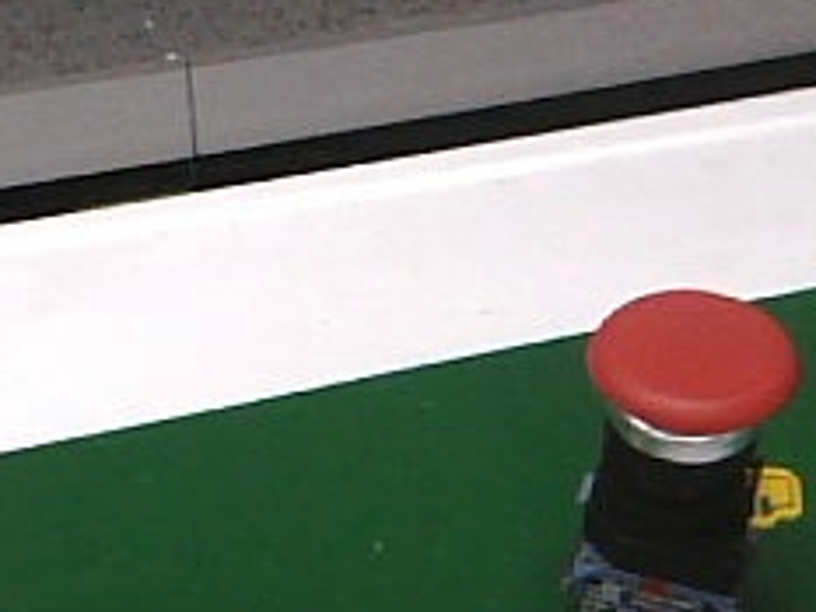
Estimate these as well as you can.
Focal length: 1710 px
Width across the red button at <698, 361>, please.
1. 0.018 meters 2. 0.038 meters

2

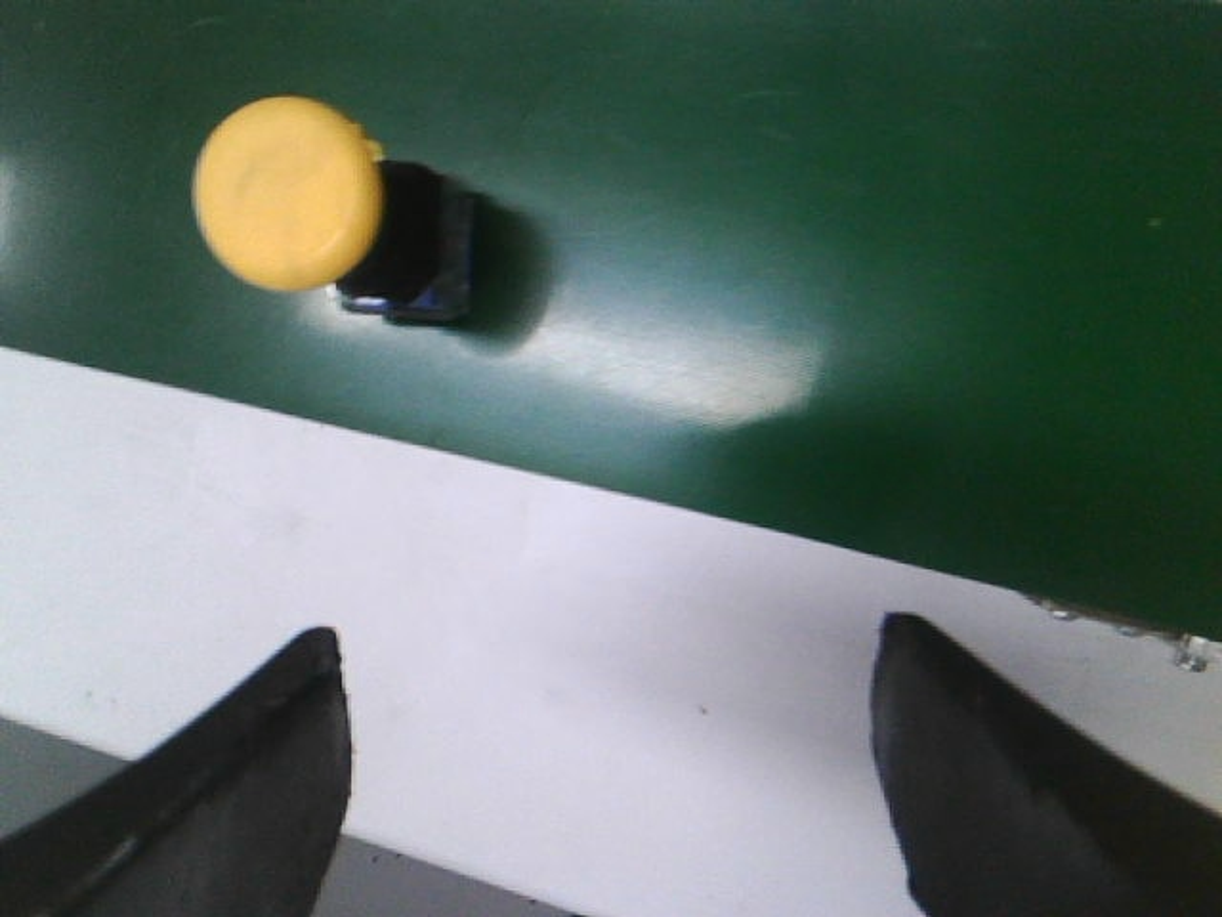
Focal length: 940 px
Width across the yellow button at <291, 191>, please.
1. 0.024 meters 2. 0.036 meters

2

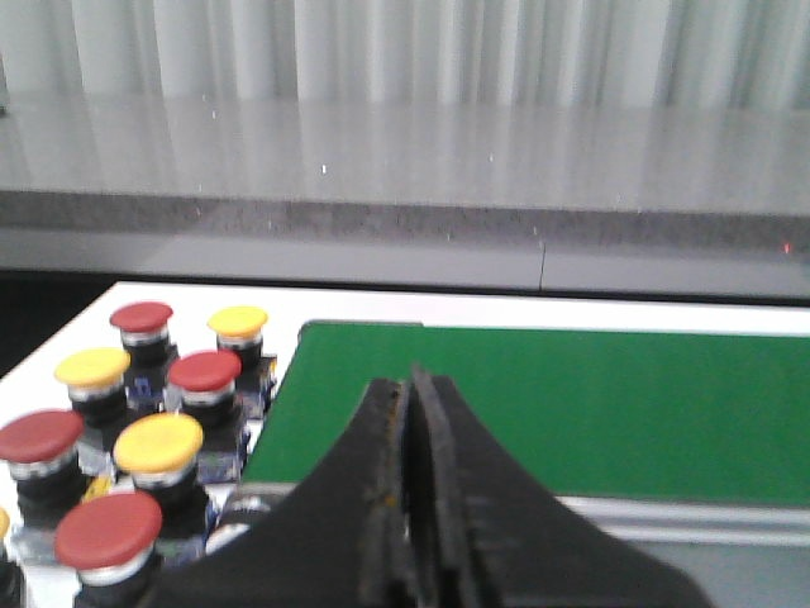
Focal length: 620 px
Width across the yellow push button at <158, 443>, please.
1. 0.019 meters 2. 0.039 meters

2

